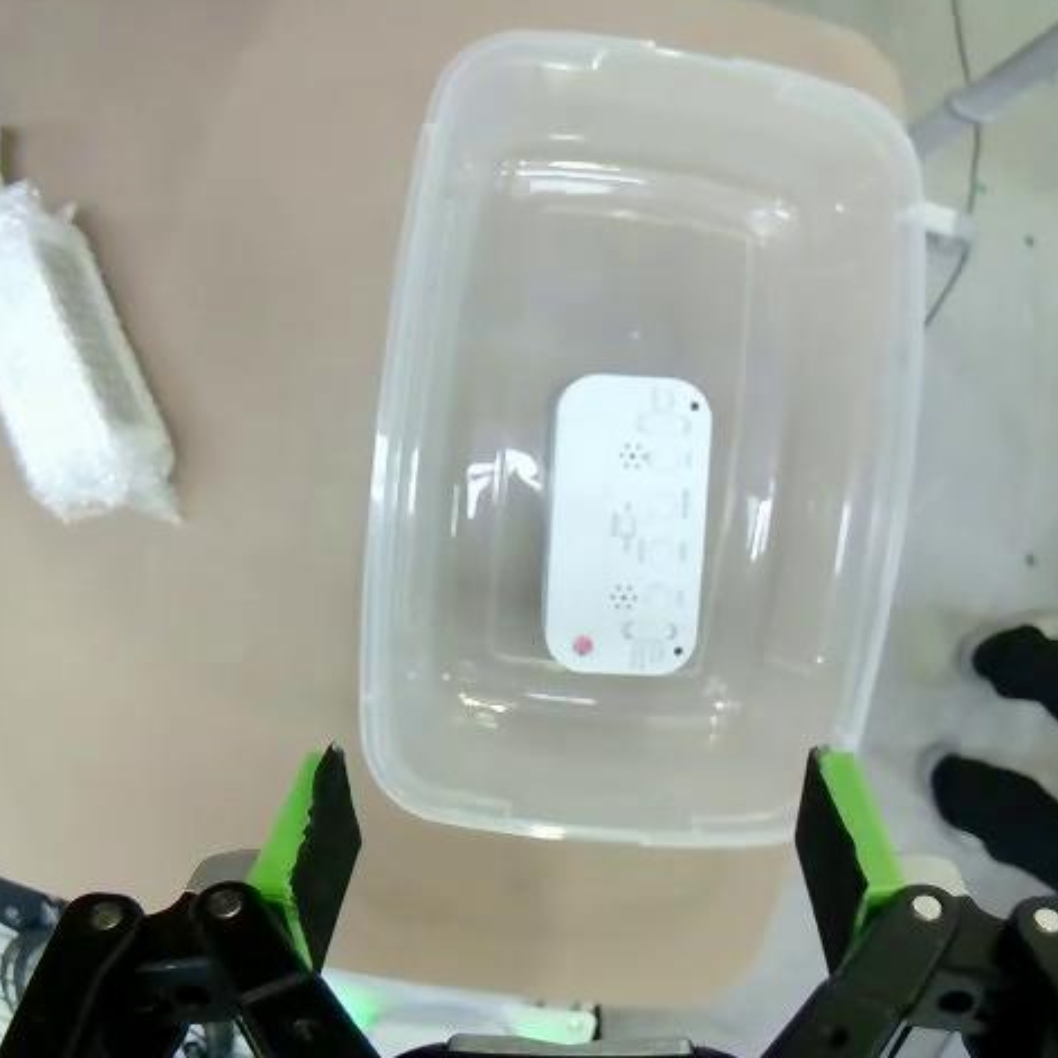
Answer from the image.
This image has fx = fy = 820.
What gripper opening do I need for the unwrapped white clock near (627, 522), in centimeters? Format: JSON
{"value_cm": 7.1}

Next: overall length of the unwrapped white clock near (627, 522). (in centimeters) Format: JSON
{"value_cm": 13.3}

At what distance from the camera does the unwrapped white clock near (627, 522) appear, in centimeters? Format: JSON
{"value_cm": 36.1}

